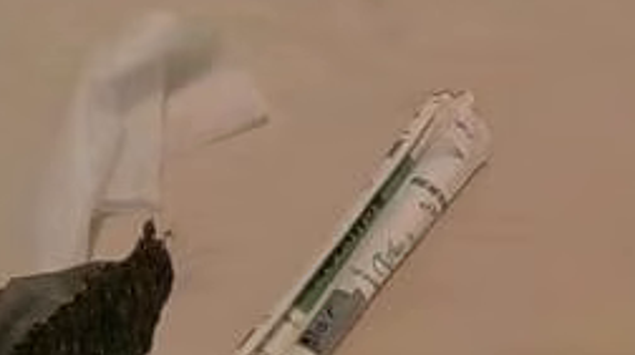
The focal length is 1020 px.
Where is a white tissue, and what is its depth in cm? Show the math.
Pixel: (152, 96)
Edge pixels: (40, 198), (219, 54)
Apparent span = √((219 - 40)² + (198 - 54)²) = 230 px
Physical span ≈ 9.0 cm
Distance = focal length · physical span / apparent span = 1020 · 9.0 / 230 = 39.9 cm
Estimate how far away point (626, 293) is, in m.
0.351
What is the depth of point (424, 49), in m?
0.410
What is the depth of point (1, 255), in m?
0.372
